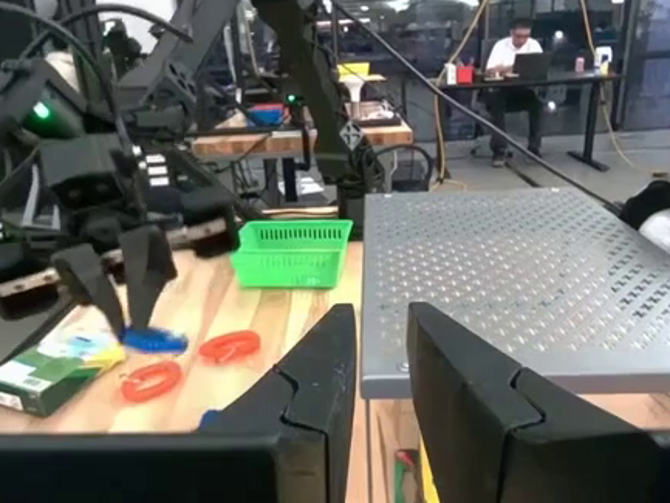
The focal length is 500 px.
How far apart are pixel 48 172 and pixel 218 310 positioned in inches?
11.52

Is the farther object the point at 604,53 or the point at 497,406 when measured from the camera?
the point at 604,53

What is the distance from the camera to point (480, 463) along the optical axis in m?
0.07

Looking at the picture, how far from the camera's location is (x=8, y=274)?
13.95 inches

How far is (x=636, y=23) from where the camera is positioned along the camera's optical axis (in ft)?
12.96

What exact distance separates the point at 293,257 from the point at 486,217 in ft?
0.86

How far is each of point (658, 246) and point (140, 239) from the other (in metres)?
0.37

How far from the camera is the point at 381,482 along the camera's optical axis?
0.35 m

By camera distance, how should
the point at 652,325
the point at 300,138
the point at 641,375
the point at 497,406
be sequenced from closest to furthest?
the point at 497,406
the point at 641,375
the point at 652,325
the point at 300,138

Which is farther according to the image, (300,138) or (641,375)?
(300,138)

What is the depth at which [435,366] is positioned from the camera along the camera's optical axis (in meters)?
0.09

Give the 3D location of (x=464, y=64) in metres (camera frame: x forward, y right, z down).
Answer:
(3.720, 0.975, -1.402)

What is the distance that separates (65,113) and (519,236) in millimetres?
364

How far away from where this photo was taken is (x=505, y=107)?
147.54 inches

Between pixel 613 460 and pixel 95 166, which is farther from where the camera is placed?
pixel 95 166

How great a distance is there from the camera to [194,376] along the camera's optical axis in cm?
47.4

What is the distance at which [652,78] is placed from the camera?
416.0 cm

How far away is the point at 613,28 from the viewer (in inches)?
153.05

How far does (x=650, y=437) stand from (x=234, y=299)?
0.60 m

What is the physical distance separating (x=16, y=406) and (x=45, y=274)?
5.68 inches

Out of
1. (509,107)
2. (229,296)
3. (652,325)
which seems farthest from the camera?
(509,107)

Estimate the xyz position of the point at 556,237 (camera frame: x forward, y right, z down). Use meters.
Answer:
(0.382, 0.170, -0.011)

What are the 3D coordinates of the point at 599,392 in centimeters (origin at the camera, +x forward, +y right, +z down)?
(23.2, 12.4, 6.6)
